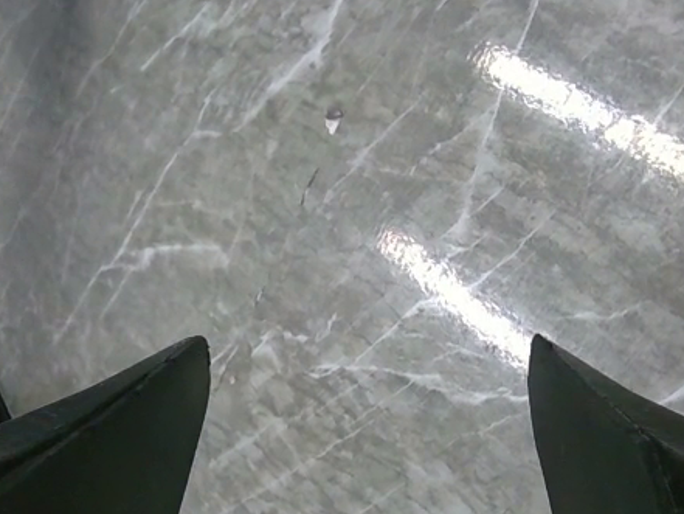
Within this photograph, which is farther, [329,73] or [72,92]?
[72,92]

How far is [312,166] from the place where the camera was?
0.320 meters

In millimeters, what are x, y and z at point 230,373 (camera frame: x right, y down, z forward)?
(-65, 69, 363)

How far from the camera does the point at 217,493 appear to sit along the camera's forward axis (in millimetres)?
369

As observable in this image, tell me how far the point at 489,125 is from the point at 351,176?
0.255 ft

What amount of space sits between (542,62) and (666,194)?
0.235 feet

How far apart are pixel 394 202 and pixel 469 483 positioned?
0.419ft

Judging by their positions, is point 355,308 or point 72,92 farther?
point 72,92

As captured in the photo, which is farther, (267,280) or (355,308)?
(267,280)

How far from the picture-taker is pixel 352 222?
0.300m

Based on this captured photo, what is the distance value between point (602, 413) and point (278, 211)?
0.856ft

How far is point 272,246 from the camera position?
34.0 cm

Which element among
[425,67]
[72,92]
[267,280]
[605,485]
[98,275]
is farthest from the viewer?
[72,92]

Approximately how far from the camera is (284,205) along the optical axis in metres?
0.334

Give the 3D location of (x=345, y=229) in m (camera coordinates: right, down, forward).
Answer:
(0.002, -0.014, 0.303)

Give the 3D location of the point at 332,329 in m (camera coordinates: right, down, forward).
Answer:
(-0.004, 0.037, 0.307)

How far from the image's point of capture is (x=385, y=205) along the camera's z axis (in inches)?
11.25

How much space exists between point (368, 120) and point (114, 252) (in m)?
0.253

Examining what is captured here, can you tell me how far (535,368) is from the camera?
0.137m

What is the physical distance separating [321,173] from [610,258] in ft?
0.504

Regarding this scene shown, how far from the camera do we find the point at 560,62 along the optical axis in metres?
0.229

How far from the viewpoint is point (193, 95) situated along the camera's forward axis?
39.5cm

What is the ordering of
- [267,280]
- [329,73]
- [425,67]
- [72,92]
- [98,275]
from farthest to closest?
[72,92] → [98,275] → [267,280] → [329,73] → [425,67]
